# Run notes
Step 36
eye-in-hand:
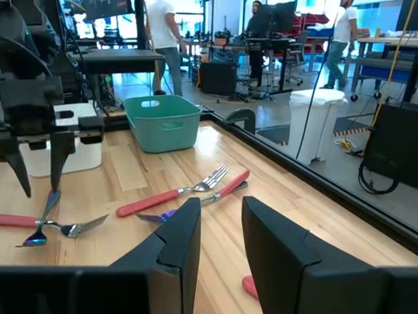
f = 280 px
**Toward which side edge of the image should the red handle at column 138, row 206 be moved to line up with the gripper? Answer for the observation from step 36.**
right

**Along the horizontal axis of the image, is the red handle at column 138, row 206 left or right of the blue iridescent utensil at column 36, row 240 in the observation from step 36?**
right

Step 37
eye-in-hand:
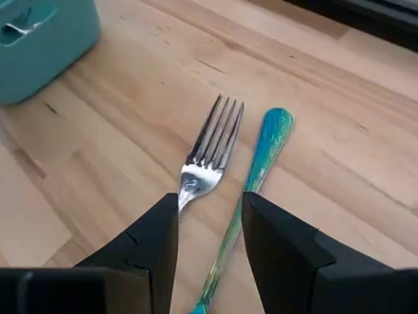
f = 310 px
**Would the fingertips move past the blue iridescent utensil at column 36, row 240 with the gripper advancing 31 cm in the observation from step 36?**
yes

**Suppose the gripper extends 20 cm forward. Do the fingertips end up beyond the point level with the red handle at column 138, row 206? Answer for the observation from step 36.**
no

